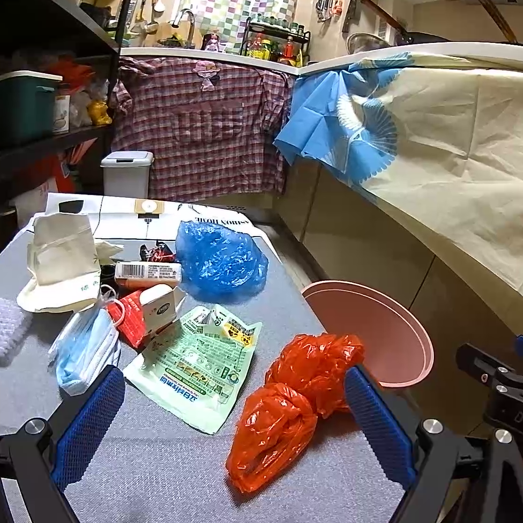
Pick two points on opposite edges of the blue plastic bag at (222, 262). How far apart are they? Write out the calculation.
True span ≈ 11.7 cm
Edges: (177, 259), (267, 266)
Span in the image = √((267 - 177)² + (266 - 259)²) = 90 px
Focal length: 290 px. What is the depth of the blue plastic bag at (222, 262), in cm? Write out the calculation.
Depth = focal length · true span / span in the image = 290 · 11.7 / 90 = 37.7 cm
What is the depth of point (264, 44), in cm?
126.0
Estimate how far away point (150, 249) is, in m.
0.401
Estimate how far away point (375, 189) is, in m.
0.554
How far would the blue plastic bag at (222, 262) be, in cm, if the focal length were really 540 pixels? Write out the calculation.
Depth = focal length · true span / span in the image = 540 · 11.7 / 90 = 70.2 cm
